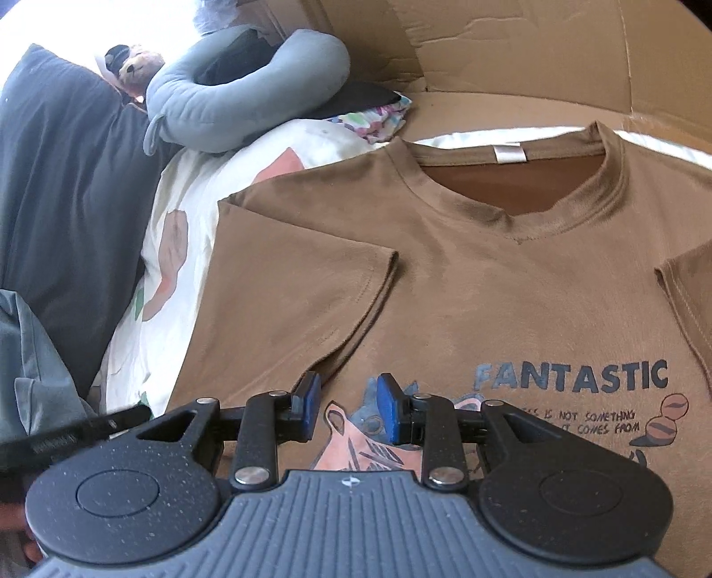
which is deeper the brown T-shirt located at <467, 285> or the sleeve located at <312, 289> sleeve
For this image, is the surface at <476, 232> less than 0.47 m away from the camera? yes
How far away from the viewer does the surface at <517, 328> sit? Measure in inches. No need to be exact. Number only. 7
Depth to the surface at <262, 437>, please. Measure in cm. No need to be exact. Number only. 7
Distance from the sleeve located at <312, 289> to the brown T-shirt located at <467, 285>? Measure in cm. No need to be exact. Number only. 12
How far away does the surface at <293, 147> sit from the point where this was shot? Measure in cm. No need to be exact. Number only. 32
